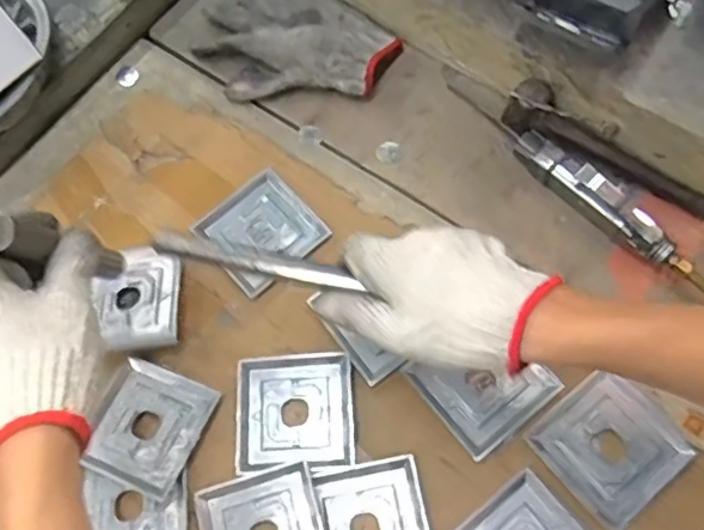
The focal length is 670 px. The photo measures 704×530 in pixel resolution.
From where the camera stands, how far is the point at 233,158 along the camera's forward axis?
0.615 m

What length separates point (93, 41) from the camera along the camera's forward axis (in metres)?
0.661

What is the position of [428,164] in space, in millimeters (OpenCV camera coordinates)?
(69, -90, 598)

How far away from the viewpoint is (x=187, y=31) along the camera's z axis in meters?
0.681

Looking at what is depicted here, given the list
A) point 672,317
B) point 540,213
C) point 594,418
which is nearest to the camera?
point 672,317

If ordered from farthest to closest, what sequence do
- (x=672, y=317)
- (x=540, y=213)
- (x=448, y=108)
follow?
(x=448, y=108) → (x=540, y=213) → (x=672, y=317)

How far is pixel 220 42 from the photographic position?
647 mm

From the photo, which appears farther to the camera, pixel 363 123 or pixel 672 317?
pixel 363 123

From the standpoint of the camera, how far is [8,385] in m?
0.355

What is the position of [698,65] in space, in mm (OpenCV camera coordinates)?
(271, -156, 522)

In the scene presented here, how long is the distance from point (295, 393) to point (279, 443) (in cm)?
4.0

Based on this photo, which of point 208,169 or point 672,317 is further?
point 208,169

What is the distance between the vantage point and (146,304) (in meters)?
0.547

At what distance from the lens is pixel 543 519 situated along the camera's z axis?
0.471 m

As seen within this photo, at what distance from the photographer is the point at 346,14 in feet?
2.175

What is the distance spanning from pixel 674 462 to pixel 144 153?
511 millimetres

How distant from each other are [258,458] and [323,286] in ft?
0.500

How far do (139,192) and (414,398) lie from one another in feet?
1.016

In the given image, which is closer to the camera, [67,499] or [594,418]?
[67,499]

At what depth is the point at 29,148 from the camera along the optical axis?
64.7 centimetres

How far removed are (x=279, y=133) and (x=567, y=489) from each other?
389mm

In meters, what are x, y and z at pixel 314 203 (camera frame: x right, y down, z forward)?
(-0.032, -0.053, 0.586)

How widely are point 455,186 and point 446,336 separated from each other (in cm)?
23.0
